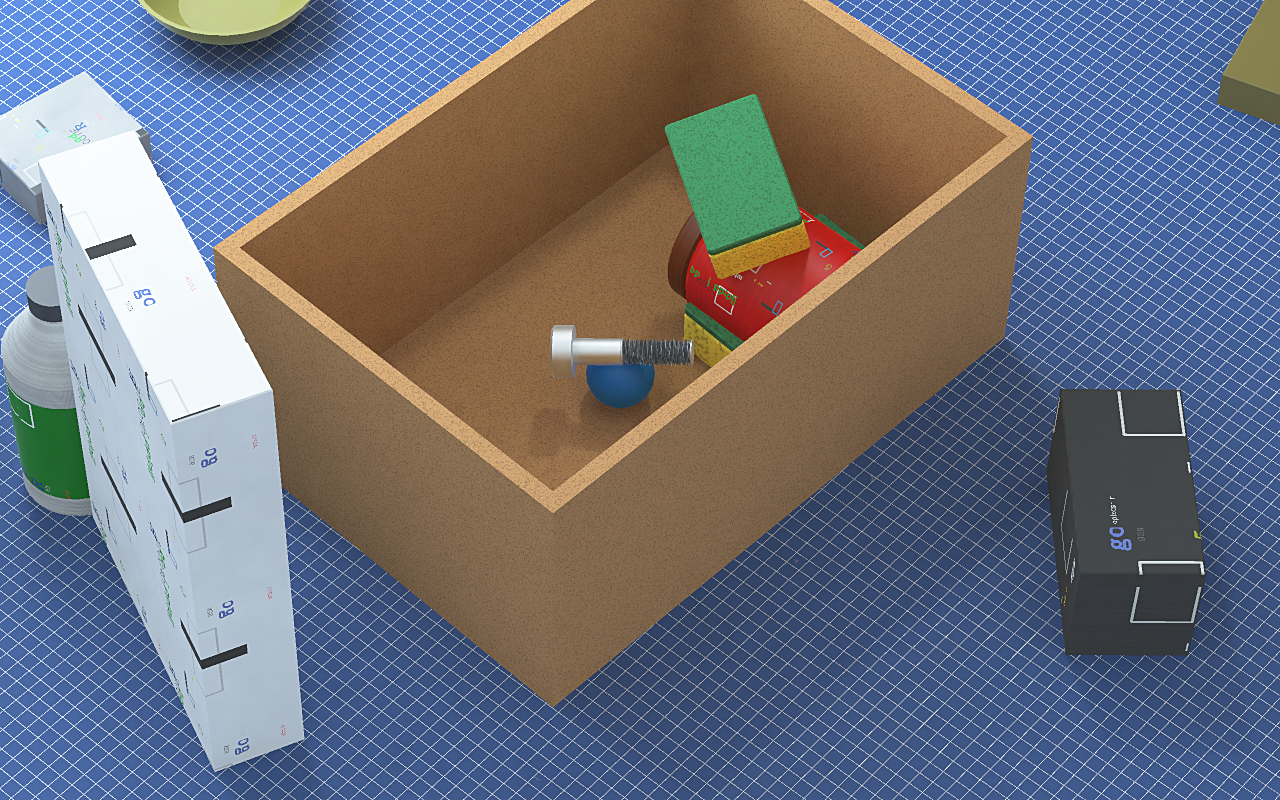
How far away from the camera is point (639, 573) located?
1.965 m

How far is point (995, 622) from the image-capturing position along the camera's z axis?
2.022m

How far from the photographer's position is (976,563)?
6.720ft

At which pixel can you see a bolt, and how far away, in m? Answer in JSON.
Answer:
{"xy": [611, 351], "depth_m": 2.073}

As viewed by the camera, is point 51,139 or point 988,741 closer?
point 988,741

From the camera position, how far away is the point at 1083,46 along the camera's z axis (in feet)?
7.613

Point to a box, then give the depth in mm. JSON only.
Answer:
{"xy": [176, 447], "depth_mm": 1738}

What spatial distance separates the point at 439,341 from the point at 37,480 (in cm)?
25.5

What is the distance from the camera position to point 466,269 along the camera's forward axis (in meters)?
2.155

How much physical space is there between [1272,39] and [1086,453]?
413 mm

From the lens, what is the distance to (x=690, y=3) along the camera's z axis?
7.142 ft

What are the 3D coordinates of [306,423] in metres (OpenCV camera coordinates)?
(-0.184, 0.013, 2.003)

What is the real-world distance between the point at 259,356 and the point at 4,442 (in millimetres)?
189

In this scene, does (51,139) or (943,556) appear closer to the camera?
(943,556)

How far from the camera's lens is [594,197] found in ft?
7.288

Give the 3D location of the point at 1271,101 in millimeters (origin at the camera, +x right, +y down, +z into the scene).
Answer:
(394, -186, 2265)

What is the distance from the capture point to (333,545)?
6.720ft

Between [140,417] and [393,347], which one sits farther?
[393,347]

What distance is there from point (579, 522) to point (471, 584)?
113 mm
